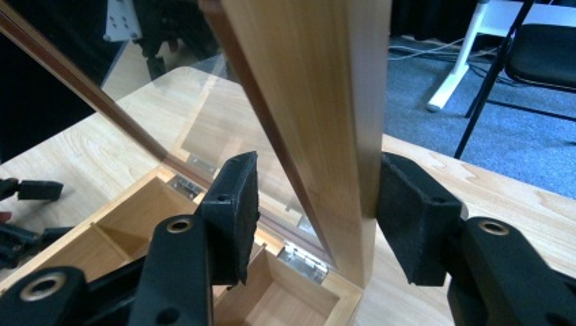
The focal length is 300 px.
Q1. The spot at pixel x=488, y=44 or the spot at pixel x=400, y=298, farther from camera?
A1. spot at pixel x=488, y=44

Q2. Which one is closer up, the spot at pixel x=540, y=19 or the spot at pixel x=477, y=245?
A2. spot at pixel x=477, y=245

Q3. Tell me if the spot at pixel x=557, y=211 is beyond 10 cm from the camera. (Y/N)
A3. Y

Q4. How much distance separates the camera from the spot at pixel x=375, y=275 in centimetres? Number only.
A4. 28.4

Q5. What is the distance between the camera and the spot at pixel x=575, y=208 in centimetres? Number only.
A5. 32.1

